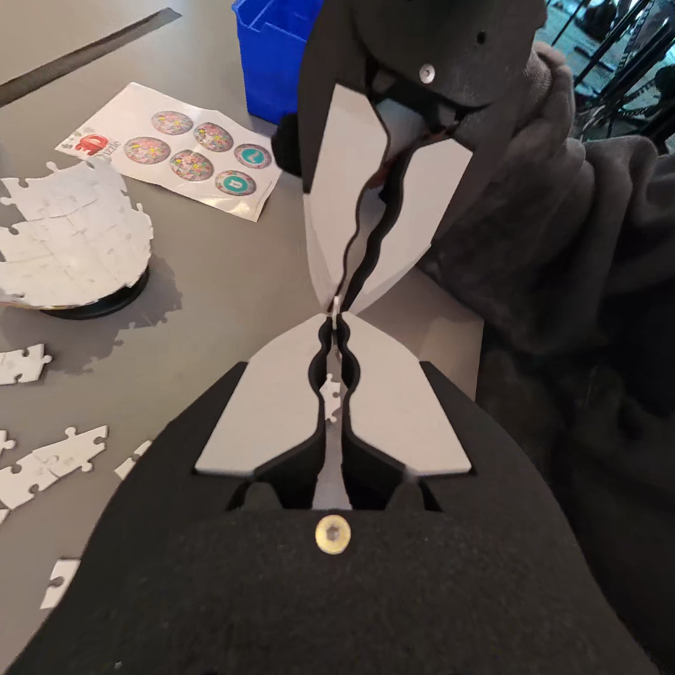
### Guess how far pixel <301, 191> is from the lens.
360 mm

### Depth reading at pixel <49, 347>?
221 mm

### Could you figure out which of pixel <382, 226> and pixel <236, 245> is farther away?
pixel <236, 245>

